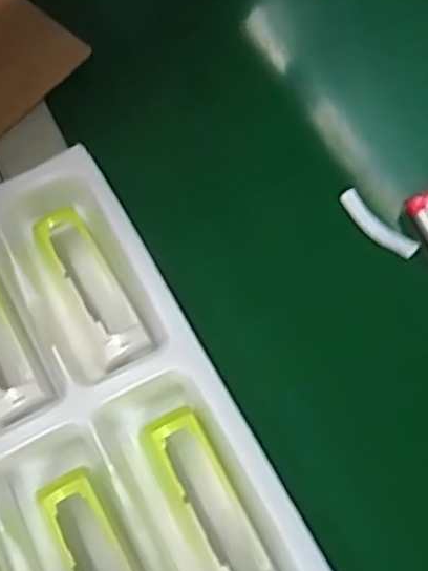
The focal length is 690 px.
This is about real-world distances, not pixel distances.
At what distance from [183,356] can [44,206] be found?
10.4cm

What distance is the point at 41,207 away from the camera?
346mm

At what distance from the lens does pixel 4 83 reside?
367 millimetres

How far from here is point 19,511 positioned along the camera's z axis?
0.31m

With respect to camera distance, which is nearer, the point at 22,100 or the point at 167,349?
the point at 167,349

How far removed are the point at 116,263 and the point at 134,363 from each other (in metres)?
0.05

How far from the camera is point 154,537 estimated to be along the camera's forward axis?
30.2 cm

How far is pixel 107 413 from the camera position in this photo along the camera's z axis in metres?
0.33

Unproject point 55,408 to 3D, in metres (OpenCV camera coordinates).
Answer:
(-0.071, 0.054, 0.310)

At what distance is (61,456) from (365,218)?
194 millimetres

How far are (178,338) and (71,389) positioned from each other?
0.176 ft

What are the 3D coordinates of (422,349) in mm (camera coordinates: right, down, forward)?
(158, 47, 562)

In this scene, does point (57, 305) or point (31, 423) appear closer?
point (31, 423)

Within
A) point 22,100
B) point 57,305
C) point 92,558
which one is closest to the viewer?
point 92,558

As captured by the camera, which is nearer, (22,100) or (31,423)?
(31,423)

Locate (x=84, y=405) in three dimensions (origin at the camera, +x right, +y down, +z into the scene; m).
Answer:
(-0.058, 0.053, 0.311)

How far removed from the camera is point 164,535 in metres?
0.30

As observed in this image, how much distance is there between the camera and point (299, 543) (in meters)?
0.30

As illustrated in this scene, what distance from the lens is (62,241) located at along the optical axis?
0.36 meters

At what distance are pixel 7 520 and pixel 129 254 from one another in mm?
131

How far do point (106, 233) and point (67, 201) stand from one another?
27mm

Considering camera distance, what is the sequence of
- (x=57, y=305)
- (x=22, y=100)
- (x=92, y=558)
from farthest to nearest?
(x=22, y=100) > (x=57, y=305) > (x=92, y=558)

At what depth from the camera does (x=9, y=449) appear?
304 mm
